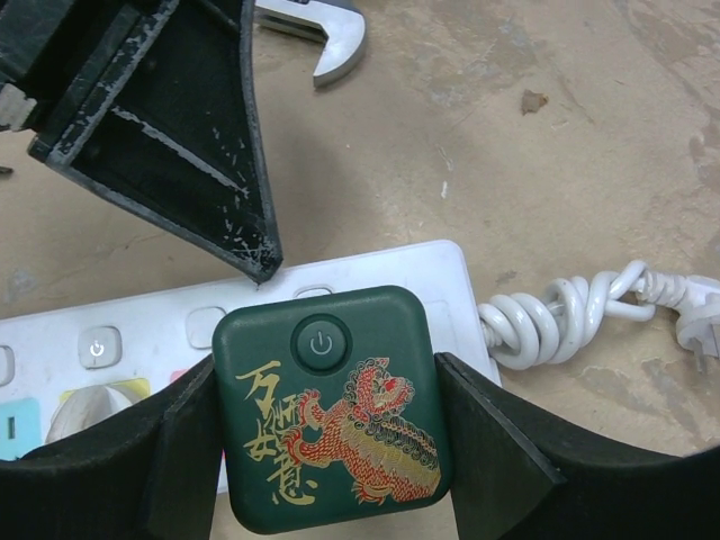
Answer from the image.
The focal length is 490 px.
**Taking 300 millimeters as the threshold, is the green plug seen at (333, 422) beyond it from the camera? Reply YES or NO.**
NO

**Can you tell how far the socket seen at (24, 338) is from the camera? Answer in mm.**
178 millimeters

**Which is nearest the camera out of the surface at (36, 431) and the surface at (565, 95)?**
the surface at (36, 431)

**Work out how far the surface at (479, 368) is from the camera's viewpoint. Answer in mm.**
174 millimeters

